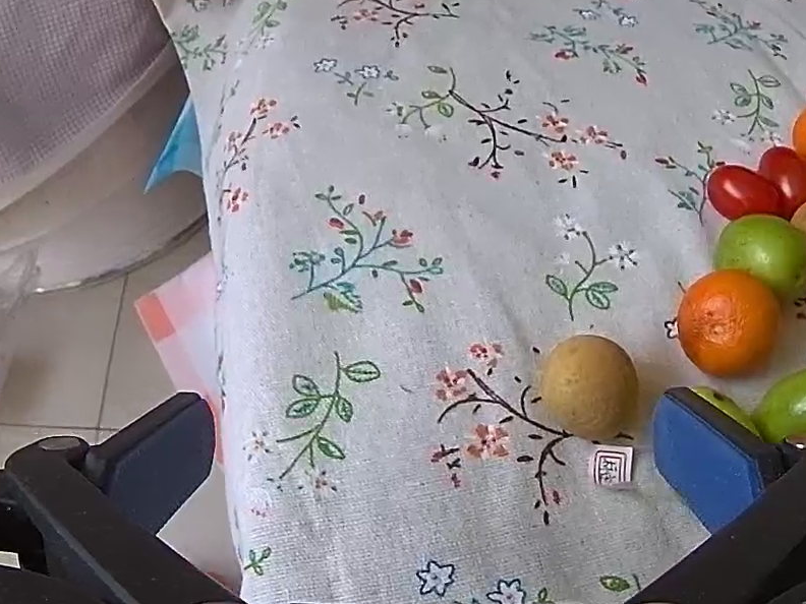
Prompt: Is the brown round fruit near <590, 387> at a smaller or larger distance from the camera than the floral cloth near <397, 146>? Say closer or farther.
Response: closer

Prompt: What horizontal direction, left or right, takes the brown round fruit near <590, 387> to the floral cloth near <397, 146> in this picture?
Response: left

Prompt: With the floral cloth near <397, 146> as the fixed target, is the brown round fruit near <590, 387> moved down or up in the image?
Response: up

Prompt: Quick check: is the brown round fruit near <590, 387> more than 1.4 centimeters wide?
Response: Yes.

